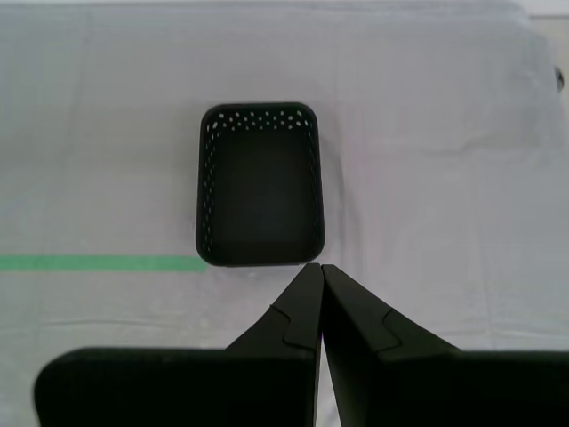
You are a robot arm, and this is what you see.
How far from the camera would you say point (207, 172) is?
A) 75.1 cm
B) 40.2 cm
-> B)
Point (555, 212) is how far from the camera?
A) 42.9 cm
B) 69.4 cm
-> A)
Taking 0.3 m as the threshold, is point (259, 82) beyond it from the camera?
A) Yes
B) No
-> A)
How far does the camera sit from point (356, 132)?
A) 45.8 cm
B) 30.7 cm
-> A)
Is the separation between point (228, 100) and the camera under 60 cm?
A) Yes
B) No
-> A)
